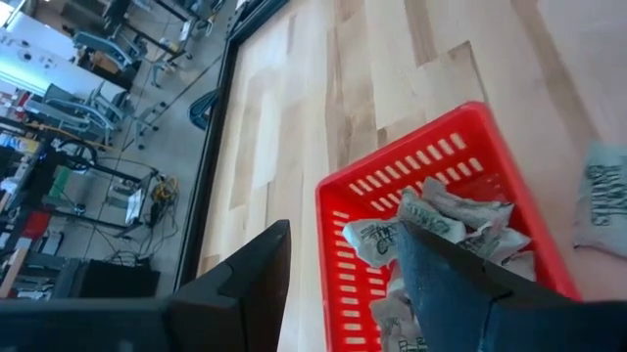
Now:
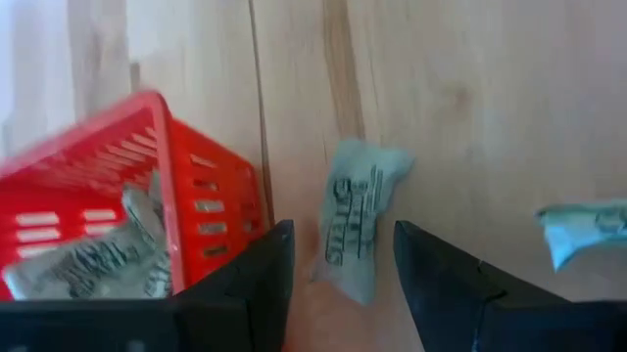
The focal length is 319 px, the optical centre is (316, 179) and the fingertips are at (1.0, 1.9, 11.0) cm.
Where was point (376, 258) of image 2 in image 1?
out of view
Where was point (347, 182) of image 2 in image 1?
[598, 167]
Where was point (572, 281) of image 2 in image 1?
out of view
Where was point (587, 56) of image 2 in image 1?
out of view
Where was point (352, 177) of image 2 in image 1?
[604, 163]
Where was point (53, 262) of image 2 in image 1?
[366, 227]
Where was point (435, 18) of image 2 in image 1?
out of view
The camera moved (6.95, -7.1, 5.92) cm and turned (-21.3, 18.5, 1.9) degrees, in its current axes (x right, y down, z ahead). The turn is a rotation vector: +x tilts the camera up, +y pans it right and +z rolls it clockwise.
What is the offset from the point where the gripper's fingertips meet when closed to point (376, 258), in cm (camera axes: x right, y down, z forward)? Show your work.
Match in image 1: out of view, so can't triangulate
Depth by eye ≈ 11.3 cm
Right of the camera = (x - centre x) × depth / focal length = (376 - 316) × 11.3 / 319 = 2.1 cm
Down from the camera = (y - centre y) × depth / focal length = (258 - 179) × 11.3 / 319 = 2.8 cm
From the fingertips = (right, down, depth) - fingertips = (2.1, 2.8, 11.3) - (1.0, 1.9, 11.0) = (1.1, 0.9, 0.3) cm
Between the fingers? yes
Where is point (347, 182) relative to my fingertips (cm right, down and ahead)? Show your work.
Match in image 1: (598, 167)
Lens distortion: small
Corrected for the turn = (598, 167) rotated by (21.3, -18.5, -1.9) degrees = (463, 48)
Parallax in y = 48 - 182 = -134 px
Pixels from centre = 48 - 179 = -131 px
Depth = (focal length × move down - pixels from centre × move ahead) / parallax = (319 × (-7.1) - (-131) × 5.92) / (-134) = (-2264.9 - (-775.52)) / (-134) = -1489.38 / (-134) = 11.1 cm
Right of the camera = (x - centre x) × depth / focal length = (347 - 316) × 11.1 / 319 = 1.1 cm
Down from the camera = (y - centre y) × depth / focal length = (182 - 179) × 11.1 / 319 = 0.1 cm
From the fingertips = (right, down, depth) - fingertips = (1.1, 0.1, 11.1) - (1.0, 1.9, 11.0) = (0.1, -1.8, 0.1) cm
Between the fingers? maybe
